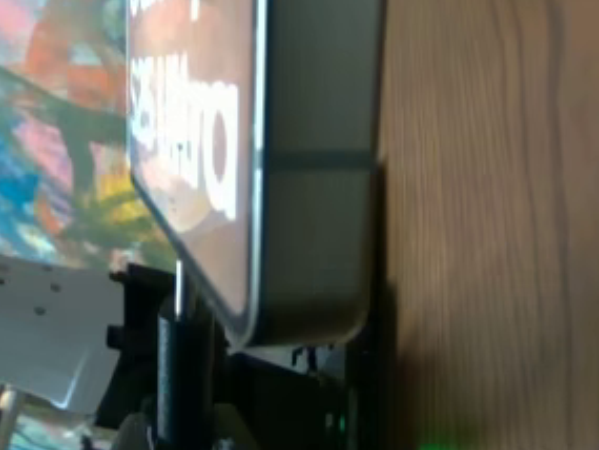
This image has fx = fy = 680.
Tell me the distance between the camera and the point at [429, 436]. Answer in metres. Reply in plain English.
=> That's 0.387 meters.
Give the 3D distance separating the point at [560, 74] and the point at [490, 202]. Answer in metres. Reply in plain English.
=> Looks like 0.078 meters.
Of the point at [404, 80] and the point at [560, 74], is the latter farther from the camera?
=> no
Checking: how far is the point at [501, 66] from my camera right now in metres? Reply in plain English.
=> Somewhere near 0.455 meters.
